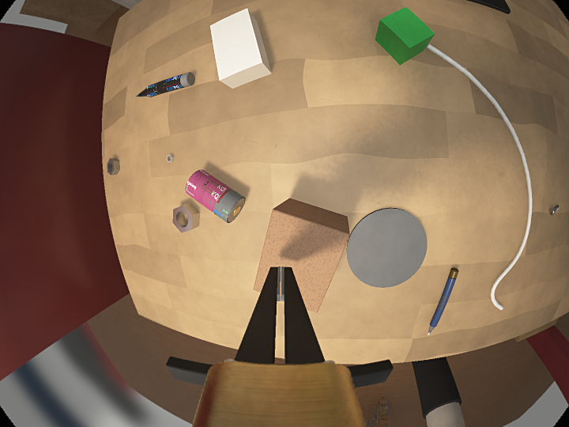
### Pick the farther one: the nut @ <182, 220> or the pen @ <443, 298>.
The nut.

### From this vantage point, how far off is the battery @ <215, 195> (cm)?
20.8 cm.

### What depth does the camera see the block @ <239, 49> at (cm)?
17.0 cm.

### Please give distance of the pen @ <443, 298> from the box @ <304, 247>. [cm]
19.1 cm.

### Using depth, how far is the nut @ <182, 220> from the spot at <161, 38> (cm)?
29.3 cm.

